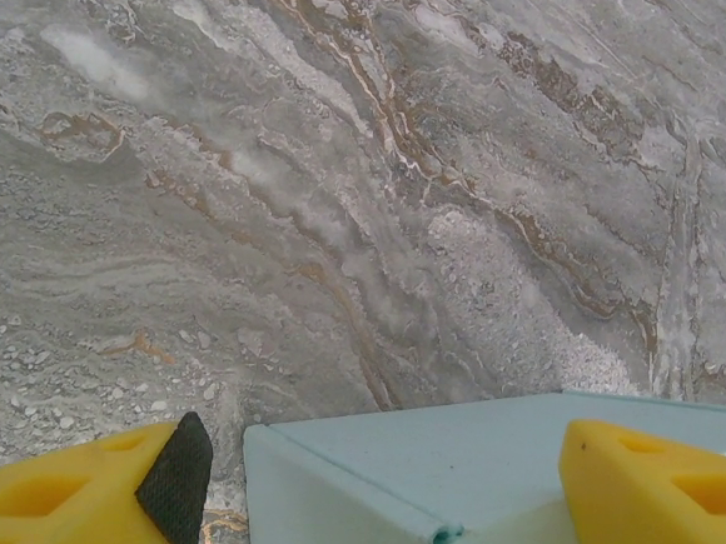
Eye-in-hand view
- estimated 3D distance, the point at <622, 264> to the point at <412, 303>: 14.7 cm
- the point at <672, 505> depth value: 6.1 cm
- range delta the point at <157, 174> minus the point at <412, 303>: -4.1 cm
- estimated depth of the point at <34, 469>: 7.3 cm
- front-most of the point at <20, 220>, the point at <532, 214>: The point at <20, 220>
